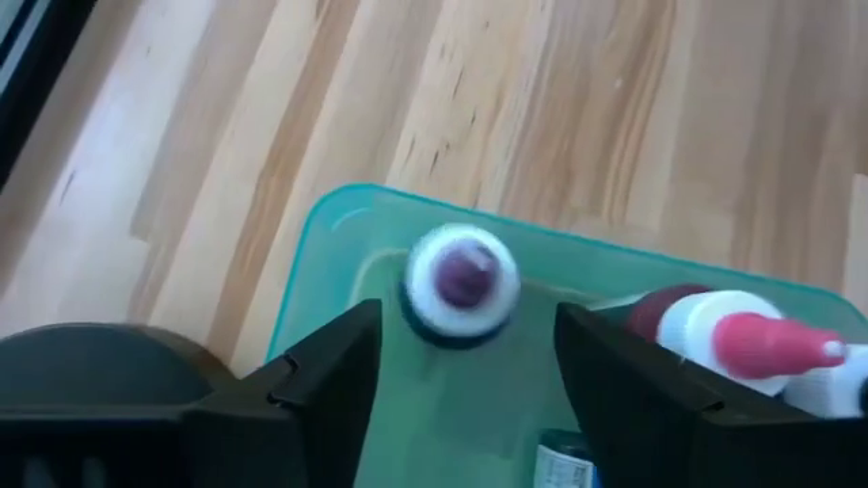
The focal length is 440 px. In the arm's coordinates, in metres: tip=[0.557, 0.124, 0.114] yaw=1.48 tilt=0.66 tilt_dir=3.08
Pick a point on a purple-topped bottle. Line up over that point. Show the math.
Purple-topped bottle: at (461, 282)
Going straight down, the gripper lands at: (466, 354)
Error right in the picture ≈ -0.002 m
Error up in the picture ≈ 0.022 m
Picture right, in the arm's axes = (cos(yaw), sin(yaw)) = (cos(1.48), sin(1.48)) = (0.091, 0.996)
Picture up, in the arm's axes = (-sin(yaw), cos(yaw)) = (-0.996, 0.091)
Move = error right × picture right + error up × picture up = -0.002 × (0.091, 0.996) + 0.022 × (-0.996, 0.091) = (-0.022, 0.000) m
Goal = tip + move = (0.557, 0.124) + (-0.022, 0.000) = (0.535, 0.124) m
Distance to move = √((-0.022)² + 0.000²) = 0.022 m
Lined up to begin with (within 0.02 m)? 0.022 ≥ 0.02, so no
